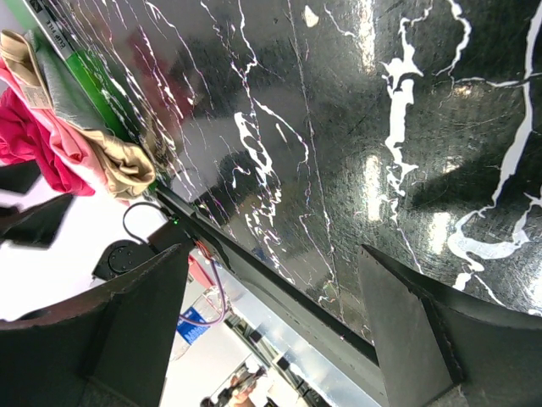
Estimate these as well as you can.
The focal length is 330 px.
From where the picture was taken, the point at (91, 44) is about 31.4 cm away.
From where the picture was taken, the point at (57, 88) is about 40.4 cm away.
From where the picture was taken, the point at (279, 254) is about 30.5 cm away.
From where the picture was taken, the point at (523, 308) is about 12.4 cm away.
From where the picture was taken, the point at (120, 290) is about 9.2 cm away.
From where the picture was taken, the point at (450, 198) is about 11.6 cm away.
